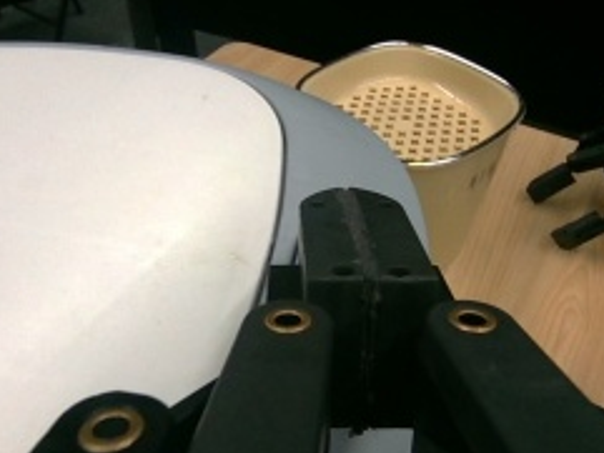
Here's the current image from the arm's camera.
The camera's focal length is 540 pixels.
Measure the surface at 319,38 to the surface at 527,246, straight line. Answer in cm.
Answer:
approx. 90.3 cm
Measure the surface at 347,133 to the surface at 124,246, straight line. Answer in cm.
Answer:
approx. 6.9 cm
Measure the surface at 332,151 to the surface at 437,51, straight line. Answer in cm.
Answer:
approx. 33.1 cm
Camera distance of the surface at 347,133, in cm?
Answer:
approx. 15.3 cm
